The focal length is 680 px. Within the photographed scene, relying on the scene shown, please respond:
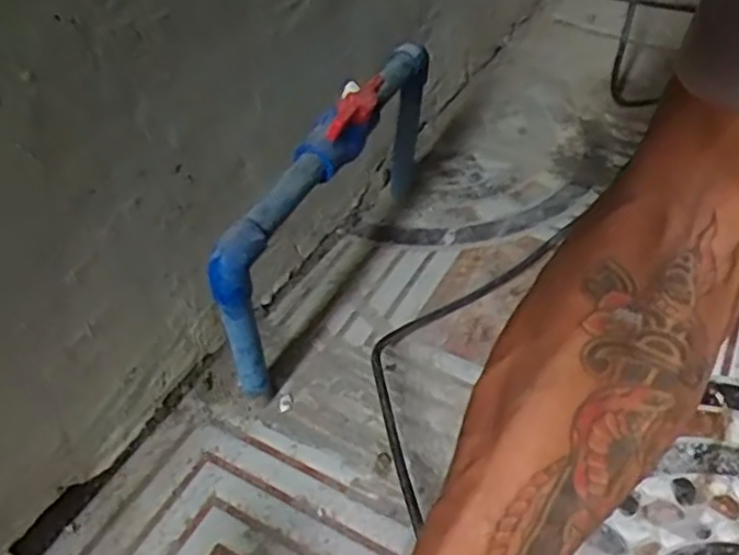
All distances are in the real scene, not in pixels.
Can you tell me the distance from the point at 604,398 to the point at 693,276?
2.52 inches

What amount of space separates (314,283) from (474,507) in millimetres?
349

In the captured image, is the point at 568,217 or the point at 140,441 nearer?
the point at 140,441

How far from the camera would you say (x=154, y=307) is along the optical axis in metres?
0.473

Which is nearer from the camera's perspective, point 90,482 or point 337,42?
point 90,482

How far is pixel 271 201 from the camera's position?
0.417 meters

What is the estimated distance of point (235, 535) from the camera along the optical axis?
1.444 feet

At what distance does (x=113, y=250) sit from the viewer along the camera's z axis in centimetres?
42.0

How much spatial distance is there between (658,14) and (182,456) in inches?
30.66

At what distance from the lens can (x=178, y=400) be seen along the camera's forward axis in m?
0.513

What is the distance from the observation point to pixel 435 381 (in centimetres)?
51.8

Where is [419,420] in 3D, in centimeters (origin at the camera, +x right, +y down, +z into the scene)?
(3.6, 10.3, 49.5)

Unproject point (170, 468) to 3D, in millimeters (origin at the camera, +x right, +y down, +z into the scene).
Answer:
(-138, 133, 474)

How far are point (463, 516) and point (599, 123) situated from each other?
0.591 m

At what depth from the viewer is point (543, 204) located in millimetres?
664

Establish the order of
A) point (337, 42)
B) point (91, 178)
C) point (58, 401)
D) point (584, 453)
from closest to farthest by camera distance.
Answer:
point (584, 453) < point (91, 178) < point (58, 401) < point (337, 42)

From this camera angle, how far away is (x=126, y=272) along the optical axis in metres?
0.439

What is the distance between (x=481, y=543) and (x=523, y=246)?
1.296ft

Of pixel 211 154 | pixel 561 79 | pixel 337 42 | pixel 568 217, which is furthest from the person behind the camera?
pixel 561 79

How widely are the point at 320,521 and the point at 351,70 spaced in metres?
0.371

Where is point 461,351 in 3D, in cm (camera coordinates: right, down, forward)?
(7.2, 5.8, 54.0)

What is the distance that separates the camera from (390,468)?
46.8 cm

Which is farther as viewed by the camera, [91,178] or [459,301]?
[459,301]
